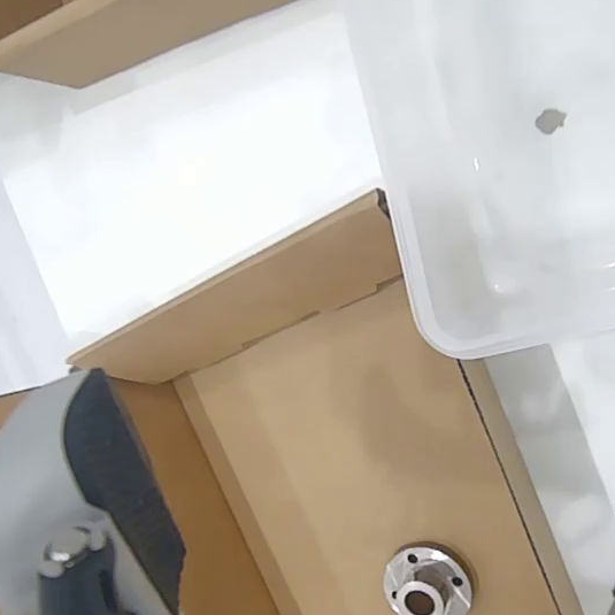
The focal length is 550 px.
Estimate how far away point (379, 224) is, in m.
0.231
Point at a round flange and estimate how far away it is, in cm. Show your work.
Location: (424, 583)
Edges: (383, 586), (471, 586)
Apparent size = 471 - 383 = 88 px
True size ≈ 5.4 cm
Depth = focal length * true size / apparent size = 550 * 5.4 / 88 = 33.8 cm
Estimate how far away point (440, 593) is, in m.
0.313
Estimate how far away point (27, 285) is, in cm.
104.0
